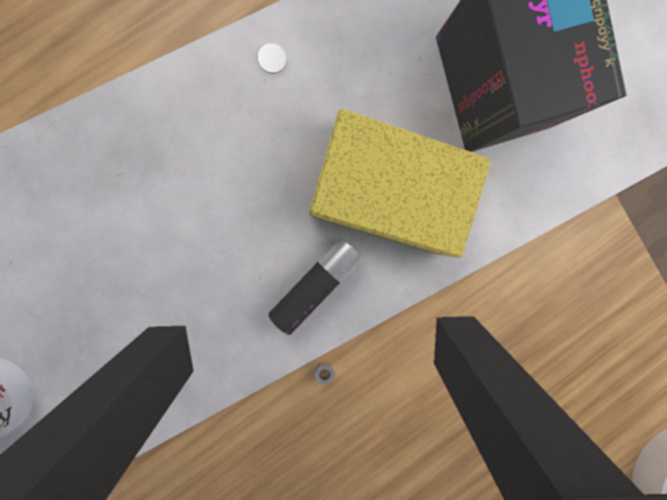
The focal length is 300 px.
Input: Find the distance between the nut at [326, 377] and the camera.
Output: Roughly 218 millimetres from the viewpoint.
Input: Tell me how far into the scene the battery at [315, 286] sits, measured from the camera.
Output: Around 192 millimetres.
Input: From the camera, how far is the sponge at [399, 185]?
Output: 185 millimetres from the camera.
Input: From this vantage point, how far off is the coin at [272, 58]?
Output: 199 millimetres.
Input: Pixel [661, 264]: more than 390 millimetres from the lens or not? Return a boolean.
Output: true
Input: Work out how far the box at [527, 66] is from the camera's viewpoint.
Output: Roughly 160 millimetres.
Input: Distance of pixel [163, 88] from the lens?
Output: 195 millimetres.
